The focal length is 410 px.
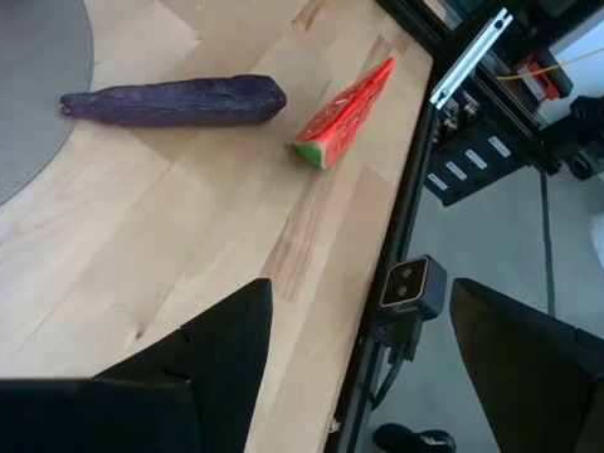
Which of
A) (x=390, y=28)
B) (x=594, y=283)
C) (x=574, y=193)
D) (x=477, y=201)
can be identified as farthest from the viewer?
(x=574, y=193)

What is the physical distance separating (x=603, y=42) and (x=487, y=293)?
3.605m

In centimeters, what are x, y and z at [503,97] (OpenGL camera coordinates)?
(34.8, 22.2, -68.3)

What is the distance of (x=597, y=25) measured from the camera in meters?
2.694

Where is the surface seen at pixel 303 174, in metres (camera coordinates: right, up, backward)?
(0.002, 0.047, -0.370)

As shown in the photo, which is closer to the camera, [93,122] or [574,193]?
[93,122]

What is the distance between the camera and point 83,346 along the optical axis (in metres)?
0.215

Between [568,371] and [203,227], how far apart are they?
255 mm

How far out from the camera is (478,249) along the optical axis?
215.4 cm

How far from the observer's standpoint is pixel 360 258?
1.211 ft

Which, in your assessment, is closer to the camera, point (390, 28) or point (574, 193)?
point (390, 28)

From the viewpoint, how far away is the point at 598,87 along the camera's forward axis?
2.956 metres

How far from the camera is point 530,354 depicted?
6.8cm

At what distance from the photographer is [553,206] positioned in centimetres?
315.2

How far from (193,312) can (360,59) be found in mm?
391

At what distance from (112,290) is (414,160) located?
35.8 centimetres

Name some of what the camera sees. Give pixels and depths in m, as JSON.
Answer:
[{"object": "slice", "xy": [342, 116], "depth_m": 0.337}, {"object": "eggplant", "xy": [171, 102], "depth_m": 0.286}]

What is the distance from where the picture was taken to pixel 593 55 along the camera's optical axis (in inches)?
111.28
